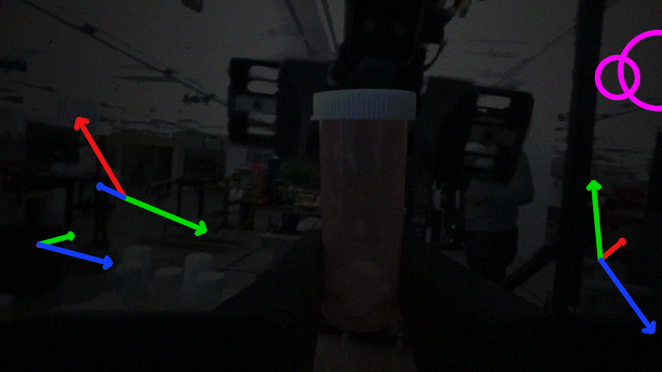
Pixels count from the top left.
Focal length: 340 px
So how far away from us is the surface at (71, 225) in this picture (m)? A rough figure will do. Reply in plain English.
Around 3.9 meters.
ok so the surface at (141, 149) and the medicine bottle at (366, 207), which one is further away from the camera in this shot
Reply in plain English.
The surface at (141, 149) is the farther one.
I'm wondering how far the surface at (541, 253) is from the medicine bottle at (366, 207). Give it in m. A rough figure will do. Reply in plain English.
They're about 0.7 meters apart.
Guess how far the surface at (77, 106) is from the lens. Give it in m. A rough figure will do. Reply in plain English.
It's 4.7 meters away.
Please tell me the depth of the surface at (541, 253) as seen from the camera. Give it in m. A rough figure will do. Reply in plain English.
Approximately 0.6 meters.
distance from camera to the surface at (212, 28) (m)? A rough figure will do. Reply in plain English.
Close to 4.2 meters.
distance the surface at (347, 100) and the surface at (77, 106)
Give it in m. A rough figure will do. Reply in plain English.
About 5.9 meters, straight-line.
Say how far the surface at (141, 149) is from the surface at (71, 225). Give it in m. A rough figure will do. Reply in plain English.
They're about 1.6 meters apart.
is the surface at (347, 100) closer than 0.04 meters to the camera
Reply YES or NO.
NO
